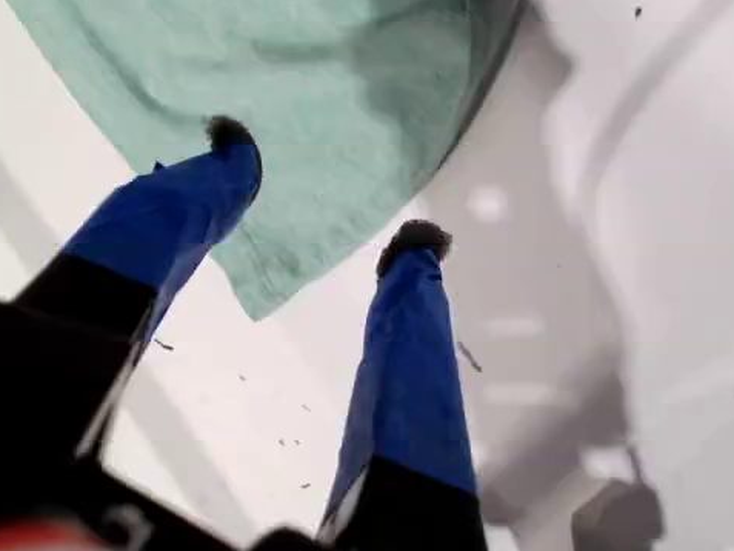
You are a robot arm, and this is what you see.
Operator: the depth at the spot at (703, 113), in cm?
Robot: Depth: 24.8 cm.
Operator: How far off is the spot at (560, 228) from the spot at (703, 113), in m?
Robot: ~0.062 m
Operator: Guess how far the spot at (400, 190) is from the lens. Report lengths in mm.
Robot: 297 mm, roughly.
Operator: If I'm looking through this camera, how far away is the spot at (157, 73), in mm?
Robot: Maybe 312 mm.
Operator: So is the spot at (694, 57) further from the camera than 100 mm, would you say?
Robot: Yes.
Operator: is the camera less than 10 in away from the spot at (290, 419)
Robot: No.
